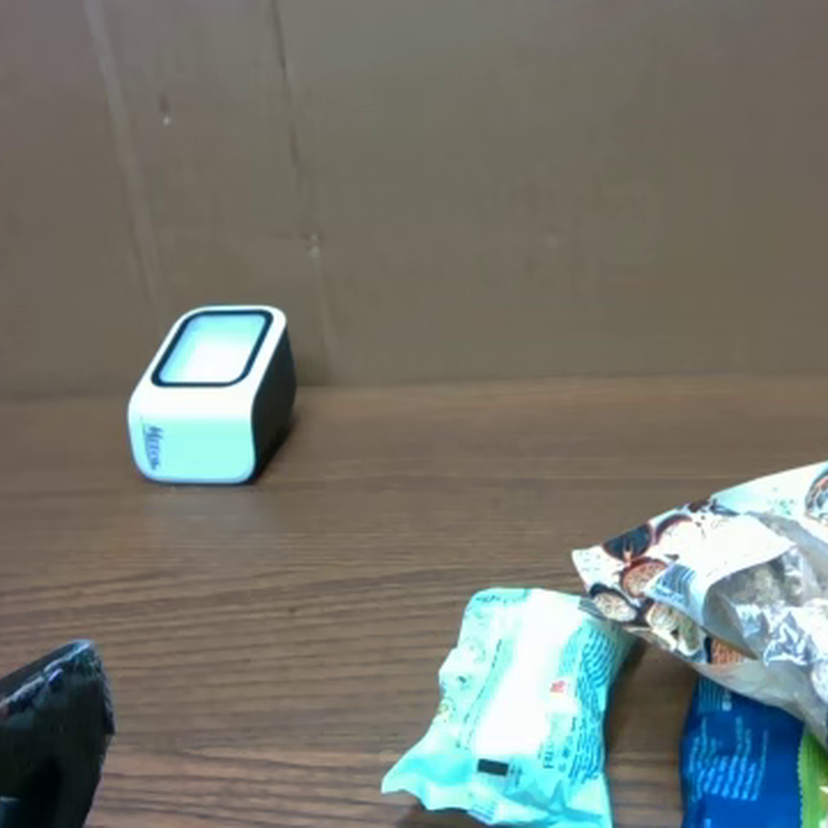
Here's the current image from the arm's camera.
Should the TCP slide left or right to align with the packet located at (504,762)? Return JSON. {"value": "right"}
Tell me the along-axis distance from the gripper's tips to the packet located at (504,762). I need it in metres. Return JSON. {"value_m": 0.109}
